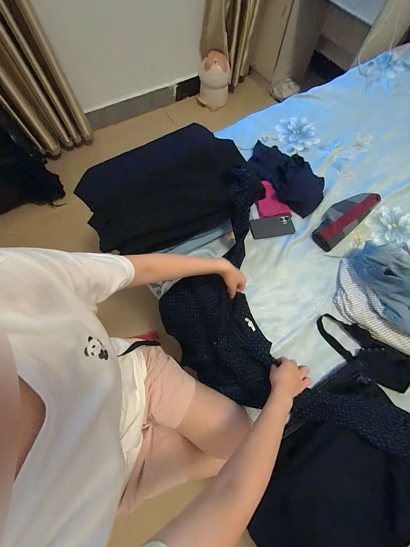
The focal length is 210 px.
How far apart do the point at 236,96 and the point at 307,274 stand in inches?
73.96

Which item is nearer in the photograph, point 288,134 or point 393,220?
point 393,220

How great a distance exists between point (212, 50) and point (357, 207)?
64.81 inches

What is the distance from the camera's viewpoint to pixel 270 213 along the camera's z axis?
79.2cm

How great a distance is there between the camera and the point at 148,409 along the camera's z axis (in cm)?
47.5

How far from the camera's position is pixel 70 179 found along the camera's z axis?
60.36 inches

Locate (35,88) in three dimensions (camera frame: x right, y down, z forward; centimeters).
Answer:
(-86.8, -94.8, 106.3)

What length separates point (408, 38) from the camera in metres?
1.20

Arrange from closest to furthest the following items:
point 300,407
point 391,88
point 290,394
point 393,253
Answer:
point 290,394
point 300,407
point 393,253
point 391,88

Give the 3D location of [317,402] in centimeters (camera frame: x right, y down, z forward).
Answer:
(27.1, 31.1, 50.0)

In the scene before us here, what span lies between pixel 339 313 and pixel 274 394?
37.1cm

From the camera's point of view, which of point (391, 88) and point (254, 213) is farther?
point (391, 88)

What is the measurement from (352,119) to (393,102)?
31.4cm

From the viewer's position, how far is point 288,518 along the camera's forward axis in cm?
48.4

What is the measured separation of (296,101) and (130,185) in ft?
3.13

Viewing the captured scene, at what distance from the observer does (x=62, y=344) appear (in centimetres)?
25.1

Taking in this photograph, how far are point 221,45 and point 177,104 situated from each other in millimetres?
477

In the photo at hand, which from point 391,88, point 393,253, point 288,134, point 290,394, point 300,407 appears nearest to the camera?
point 290,394

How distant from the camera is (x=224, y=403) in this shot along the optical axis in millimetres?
513

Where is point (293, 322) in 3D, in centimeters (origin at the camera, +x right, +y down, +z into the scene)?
(27.7, 15.3, 64.5)

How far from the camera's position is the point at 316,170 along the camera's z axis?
0.89 metres

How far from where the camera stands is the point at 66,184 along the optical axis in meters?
1.53

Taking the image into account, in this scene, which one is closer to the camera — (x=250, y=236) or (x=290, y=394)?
(x=290, y=394)
